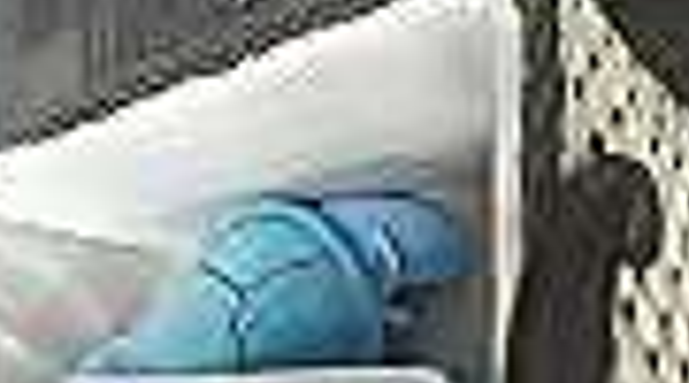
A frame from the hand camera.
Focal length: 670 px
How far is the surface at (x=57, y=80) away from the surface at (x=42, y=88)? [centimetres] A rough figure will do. 6 cm
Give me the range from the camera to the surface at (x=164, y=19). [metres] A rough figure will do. 1.17 m
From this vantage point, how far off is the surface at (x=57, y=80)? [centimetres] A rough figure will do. 140 cm
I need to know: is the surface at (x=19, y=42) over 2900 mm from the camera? nope
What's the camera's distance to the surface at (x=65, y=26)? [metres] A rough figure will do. 1.39 m
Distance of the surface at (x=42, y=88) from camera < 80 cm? nope
